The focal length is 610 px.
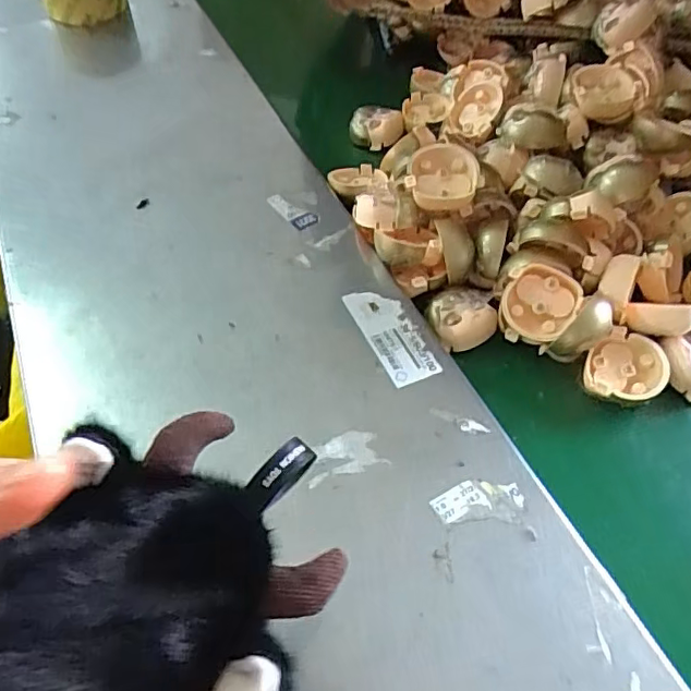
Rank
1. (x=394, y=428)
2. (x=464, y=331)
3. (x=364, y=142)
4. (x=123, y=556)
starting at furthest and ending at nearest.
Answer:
(x=364, y=142)
(x=464, y=331)
(x=394, y=428)
(x=123, y=556)

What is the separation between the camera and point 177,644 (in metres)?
0.164

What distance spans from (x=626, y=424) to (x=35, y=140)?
51.1cm

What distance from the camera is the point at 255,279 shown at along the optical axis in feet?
1.347

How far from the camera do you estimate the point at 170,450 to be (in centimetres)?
19.8

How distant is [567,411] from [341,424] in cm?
14.7

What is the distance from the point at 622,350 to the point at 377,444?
177mm

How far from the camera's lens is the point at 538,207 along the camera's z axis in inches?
16.95

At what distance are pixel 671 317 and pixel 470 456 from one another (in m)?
0.167

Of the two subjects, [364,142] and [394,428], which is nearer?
[394,428]

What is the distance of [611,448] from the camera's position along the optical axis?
0.372 metres

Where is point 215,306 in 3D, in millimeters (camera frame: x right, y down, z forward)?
(-85, -25, 400)

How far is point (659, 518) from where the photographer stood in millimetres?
342

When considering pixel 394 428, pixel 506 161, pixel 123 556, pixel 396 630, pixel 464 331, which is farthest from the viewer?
pixel 506 161

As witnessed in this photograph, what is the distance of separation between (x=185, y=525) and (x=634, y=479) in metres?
0.286

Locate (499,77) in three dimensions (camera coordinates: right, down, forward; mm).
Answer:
(131, -227, 521)

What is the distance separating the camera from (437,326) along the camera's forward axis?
0.410m

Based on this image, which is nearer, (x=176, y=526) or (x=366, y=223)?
(x=176, y=526)

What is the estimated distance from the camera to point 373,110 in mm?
544

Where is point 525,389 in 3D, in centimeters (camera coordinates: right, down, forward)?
(11.6, 2.8, 39.4)

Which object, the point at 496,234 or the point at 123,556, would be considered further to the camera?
the point at 496,234

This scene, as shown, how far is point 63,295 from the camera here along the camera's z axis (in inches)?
16.31

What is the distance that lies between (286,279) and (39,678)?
0.976ft
